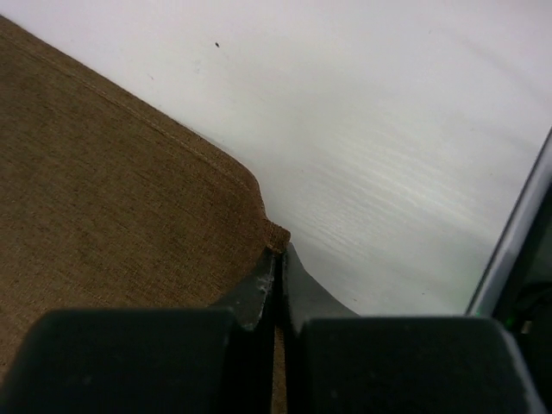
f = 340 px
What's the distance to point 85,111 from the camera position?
Close to 178 millimeters.
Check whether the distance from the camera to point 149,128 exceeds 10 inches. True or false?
false
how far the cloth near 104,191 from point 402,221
Just about 157 millimeters.
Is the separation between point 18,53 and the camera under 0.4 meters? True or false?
true
